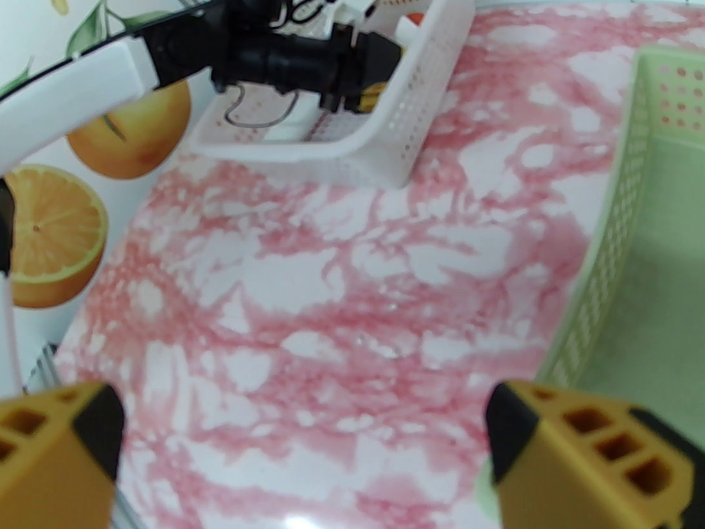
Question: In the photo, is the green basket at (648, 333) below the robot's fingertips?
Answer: no

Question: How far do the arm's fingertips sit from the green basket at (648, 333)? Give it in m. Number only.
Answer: 0.230

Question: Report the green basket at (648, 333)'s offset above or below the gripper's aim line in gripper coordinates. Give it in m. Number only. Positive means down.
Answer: 0.069

